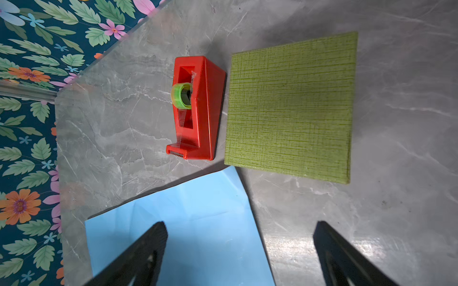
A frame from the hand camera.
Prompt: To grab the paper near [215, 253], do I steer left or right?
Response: Should be left.

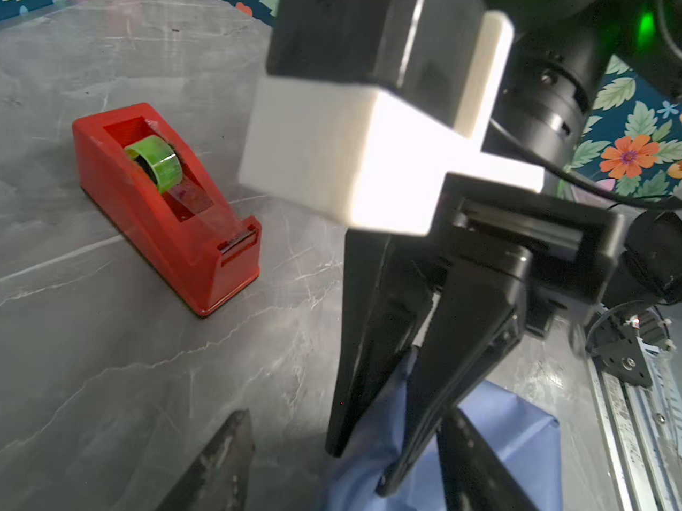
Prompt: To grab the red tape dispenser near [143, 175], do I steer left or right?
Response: Should be left.

